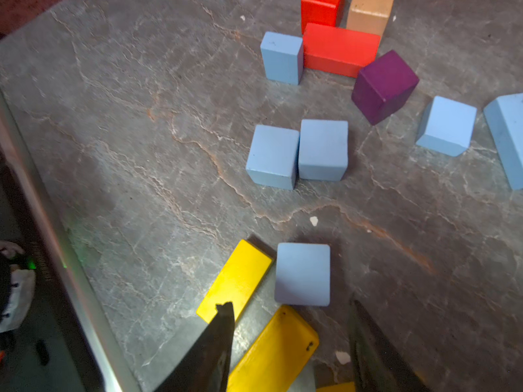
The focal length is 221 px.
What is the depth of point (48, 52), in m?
0.21
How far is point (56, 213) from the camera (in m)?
0.17
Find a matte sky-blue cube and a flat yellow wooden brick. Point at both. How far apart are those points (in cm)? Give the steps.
Matte sky-blue cube: at (303, 274), depth ≈ 12.0 cm
Flat yellow wooden brick: at (274, 349), depth ≈ 12.5 cm
Offset across the image ≈ 4.5 cm
Depth offset = 12.5 - 12.0 = 0.5 cm
Distance = sqrt(offset across the image^2 + depth offset^2) = sqrt(4.5^2 + 0.5^2) = 4.5 cm
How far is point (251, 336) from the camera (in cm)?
14.1
